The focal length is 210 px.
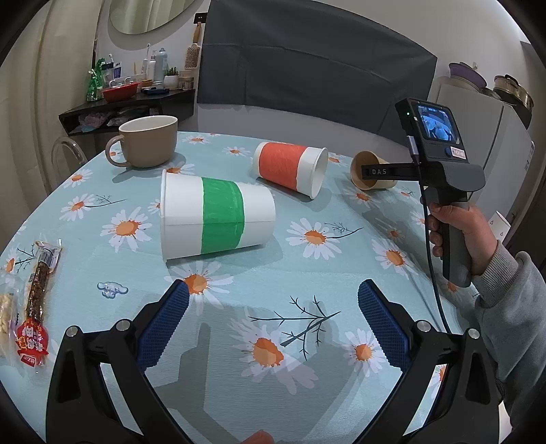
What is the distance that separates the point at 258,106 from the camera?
0.869 m

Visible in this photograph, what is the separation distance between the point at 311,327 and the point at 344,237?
0.406 ft

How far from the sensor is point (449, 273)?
169mm

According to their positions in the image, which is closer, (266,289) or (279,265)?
(266,289)

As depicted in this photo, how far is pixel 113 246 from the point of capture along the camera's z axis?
0.521ft

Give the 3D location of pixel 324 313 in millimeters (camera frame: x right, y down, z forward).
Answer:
(41, 72, 154)

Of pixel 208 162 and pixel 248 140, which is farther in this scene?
pixel 248 140

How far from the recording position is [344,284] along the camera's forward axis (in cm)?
18.1

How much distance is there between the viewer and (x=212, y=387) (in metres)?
0.096

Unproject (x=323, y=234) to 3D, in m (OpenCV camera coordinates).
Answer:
(0.057, 0.013, 0.232)

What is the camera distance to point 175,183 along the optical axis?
0.134 m

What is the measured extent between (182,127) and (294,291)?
3.442ft

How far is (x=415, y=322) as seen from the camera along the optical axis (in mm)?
65

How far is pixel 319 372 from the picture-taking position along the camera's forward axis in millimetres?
114

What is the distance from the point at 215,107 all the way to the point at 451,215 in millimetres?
1005

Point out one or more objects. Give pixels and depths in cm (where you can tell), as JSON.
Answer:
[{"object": "green band", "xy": [215, 215]}, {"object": "beige mug", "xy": [148, 142], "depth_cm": 24.6}]

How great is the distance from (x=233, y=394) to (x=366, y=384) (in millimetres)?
93
